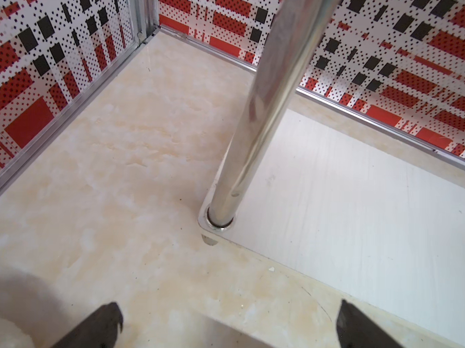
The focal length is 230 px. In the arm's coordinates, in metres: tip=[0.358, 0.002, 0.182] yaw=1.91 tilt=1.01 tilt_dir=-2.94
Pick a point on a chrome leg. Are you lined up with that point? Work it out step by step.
Chrome leg: pixel (302, 18)
Spot straight below the gripper: (191, 322)
Error right in the picture ≈ 0.009 m
Error up in the picture ≈ 0.073 m
Picture right, in the arm's axes = (cos(yaw), sin(yaw)) = (cos(1.91), sin(1.91)) = (-0.333, 0.943)
Picture up, in the arm's axes = (-sin(yaw), cos(yaw)) = (-0.943, -0.333)
Move = error right * picture right + error up * picture up = 0.009 * (-0.333, 0.943) + 0.073 * (-0.943, -0.333) = (-0.072, -0.016) m
Goal = tip + move = (0.358, 0.002) + (-0.072, -0.016) = (0.286, -0.014) m
Distance to move = sqrt((-0.072)^2 + (-0.016)^2) = 0.074 m
Lined up (within 0.02 m)? 0.074 >= 0.02, so no
